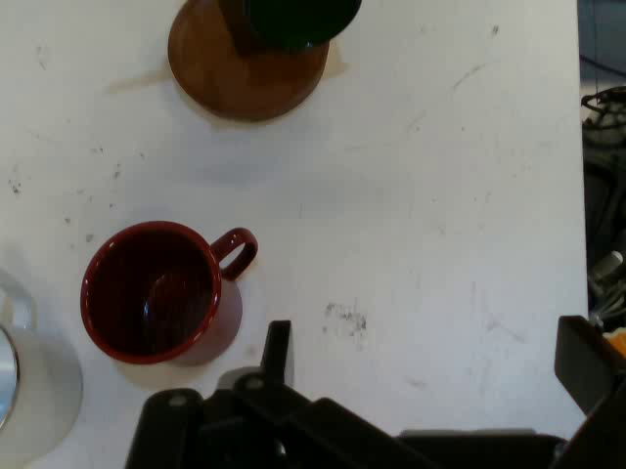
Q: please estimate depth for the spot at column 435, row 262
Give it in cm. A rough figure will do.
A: 48
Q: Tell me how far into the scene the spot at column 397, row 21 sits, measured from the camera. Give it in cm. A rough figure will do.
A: 55
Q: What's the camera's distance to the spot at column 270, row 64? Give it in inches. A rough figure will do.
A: 21
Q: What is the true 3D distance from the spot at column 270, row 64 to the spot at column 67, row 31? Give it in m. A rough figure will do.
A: 0.22
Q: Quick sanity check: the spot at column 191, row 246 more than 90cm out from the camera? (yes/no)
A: No.
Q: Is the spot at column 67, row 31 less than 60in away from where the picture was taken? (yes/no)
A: Yes.
